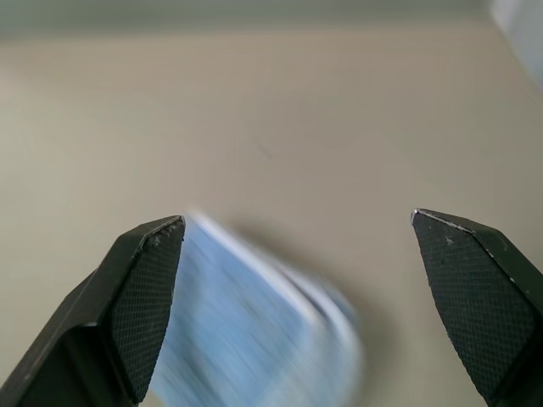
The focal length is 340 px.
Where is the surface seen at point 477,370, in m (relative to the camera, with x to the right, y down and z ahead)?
(0.046, 0.037, 0.072)

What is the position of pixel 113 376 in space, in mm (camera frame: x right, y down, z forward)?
(-30, 33, 64)

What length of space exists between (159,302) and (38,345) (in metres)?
0.029

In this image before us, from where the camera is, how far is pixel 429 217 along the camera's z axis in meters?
0.095

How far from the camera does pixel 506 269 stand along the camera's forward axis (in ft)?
0.216

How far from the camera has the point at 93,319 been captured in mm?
58

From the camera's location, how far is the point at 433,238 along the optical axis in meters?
0.092

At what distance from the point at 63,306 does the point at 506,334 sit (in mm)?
85

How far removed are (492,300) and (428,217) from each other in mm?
31

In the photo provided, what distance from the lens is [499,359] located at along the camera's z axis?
0.066 m

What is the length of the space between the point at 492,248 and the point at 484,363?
24 mm

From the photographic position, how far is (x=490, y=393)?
6.8 cm

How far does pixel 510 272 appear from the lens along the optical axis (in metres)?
0.065

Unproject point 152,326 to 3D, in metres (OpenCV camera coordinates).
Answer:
(-0.027, 0.029, 0.077)

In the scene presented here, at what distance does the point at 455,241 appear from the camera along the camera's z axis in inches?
3.20

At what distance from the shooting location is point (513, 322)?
63 mm
